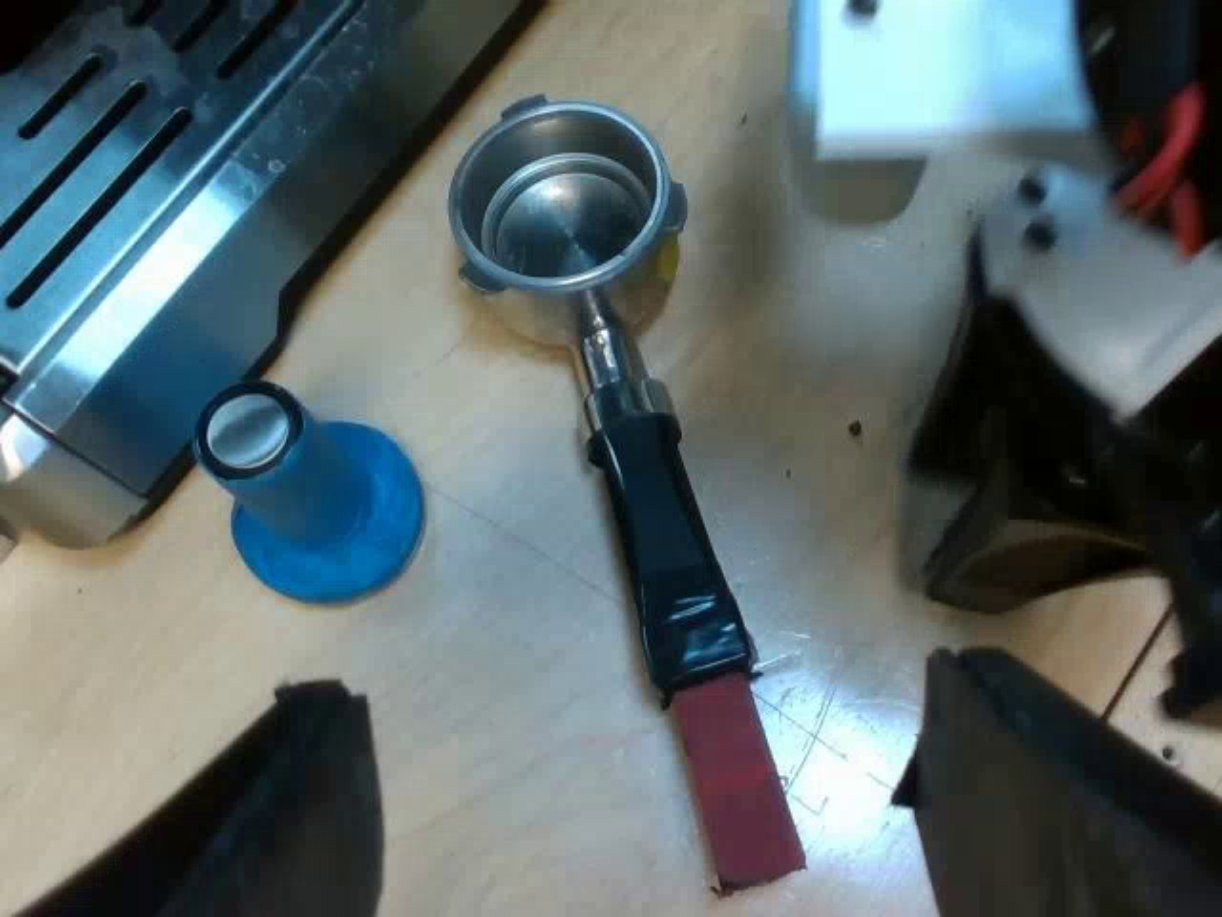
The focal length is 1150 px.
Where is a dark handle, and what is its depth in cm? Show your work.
Pixel: (694, 631)
Endpoints: (621, 419), (706, 678)
Size in the image = √((706 − 621)² + (678 − 419)²) = 273 px
Actual size ≈ 7.1 cm
Depth = focal length × actual size ÷ size in the image = 1150 × 7.1 ÷ 273 = 29.9 cm
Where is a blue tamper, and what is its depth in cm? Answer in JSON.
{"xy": [329, 497], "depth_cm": 28.2}
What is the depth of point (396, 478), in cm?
31.3
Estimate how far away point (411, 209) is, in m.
0.352
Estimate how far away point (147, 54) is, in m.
0.305
